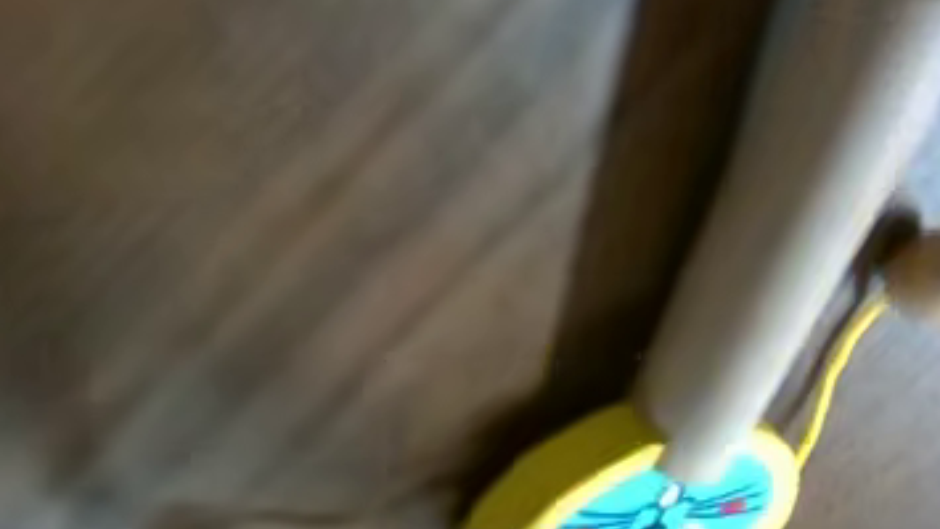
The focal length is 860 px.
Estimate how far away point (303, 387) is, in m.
0.10
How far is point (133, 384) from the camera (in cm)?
9.2
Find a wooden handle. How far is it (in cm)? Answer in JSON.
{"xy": [883, 14], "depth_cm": 7.4}
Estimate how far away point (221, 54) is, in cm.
7.5
